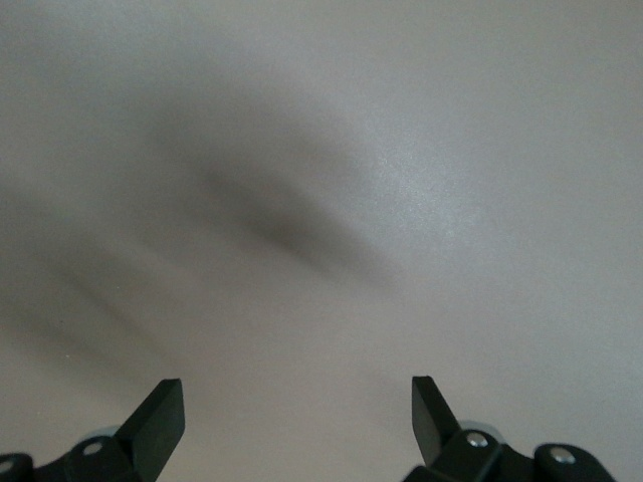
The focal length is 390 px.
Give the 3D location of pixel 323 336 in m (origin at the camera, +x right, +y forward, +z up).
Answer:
(-0.001, 0.301, -0.073)

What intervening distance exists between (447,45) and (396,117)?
0.056 m

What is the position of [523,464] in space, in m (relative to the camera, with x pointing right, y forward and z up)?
(0.052, 0.100, -0.058)

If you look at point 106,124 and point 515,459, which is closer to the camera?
point 515,459

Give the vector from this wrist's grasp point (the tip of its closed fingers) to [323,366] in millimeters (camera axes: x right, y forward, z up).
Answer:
(10, 143, -38)

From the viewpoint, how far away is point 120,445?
0.361 ft

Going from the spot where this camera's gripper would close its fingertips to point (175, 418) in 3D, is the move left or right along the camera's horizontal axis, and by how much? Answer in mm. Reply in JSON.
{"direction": "left", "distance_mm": 44}

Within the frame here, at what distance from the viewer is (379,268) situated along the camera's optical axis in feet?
0.947

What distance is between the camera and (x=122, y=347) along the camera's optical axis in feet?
1.002

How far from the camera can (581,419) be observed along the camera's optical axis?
31.5 cm

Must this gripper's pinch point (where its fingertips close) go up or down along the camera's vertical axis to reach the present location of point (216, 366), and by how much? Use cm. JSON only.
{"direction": "down", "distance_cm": 3.8}

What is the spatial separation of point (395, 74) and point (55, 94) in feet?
0.761

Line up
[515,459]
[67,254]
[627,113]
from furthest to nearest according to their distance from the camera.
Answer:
1. [67,254]
2. [627,113]
3. [515,459]

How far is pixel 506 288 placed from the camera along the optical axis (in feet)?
0.955

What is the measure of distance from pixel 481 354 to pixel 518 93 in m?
0.194

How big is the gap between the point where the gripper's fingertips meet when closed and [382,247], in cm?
14.4

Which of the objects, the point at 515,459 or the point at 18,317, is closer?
the point at 515,459

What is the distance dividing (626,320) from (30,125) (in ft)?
1.510

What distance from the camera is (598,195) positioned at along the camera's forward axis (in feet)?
0.903

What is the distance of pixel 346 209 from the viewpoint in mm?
279

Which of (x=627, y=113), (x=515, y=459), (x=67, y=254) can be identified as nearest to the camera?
(x=515, y=459)

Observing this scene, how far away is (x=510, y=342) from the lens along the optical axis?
0.301 metres

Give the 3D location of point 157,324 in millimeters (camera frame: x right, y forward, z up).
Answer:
(-130, 301, -64)

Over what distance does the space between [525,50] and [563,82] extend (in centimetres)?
3.4

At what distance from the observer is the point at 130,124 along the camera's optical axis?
26.8cm

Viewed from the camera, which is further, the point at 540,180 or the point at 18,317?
the point at 18,317

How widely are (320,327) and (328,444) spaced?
106 mm
